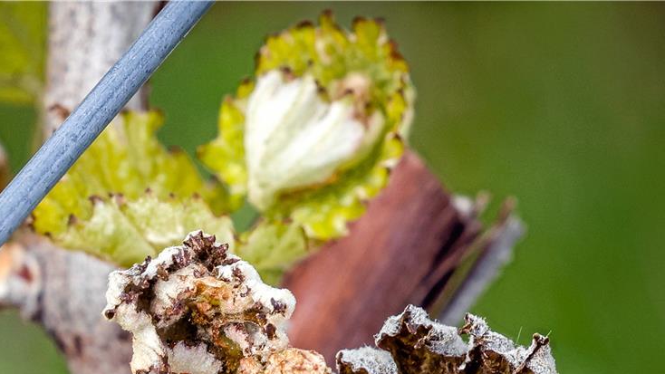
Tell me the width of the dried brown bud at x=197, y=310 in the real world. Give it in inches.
about 0.5 inches
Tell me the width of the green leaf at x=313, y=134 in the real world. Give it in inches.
about 0.6 inches
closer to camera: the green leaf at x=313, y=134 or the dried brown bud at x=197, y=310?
the dried brown bud
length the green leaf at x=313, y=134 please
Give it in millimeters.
about 23 millimeters
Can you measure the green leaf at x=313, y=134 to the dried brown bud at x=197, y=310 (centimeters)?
about 3.5 centimeters
